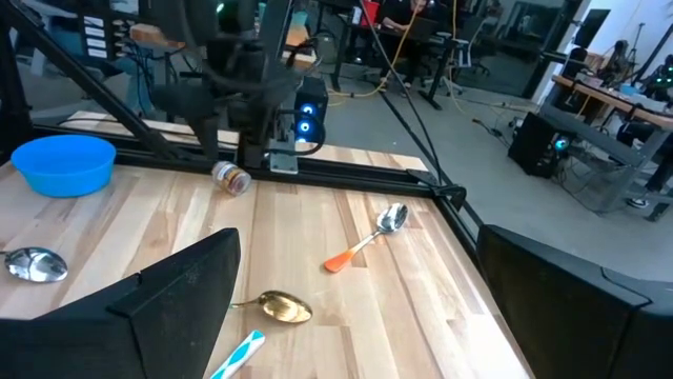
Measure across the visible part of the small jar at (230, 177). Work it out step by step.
True span ≈ 6.5 cm
Edges: (213, 167), (247, 188)
Apparent span = √((247 - 213)² + (188 - 167)²) = 40 px
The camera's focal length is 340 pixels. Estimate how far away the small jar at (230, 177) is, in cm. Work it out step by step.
Distance from the camera = focal length · true span / apparent span = 340 · 6.5 / 40 = 55.2 cm
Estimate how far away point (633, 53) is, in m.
3.63
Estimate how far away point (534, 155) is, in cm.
332.0
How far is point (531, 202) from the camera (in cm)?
283.7
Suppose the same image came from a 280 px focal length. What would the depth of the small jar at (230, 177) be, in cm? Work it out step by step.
Distance from the camera = focal length · true span / apparent span = 280 · 6.5 / 40 = 45.5 cm
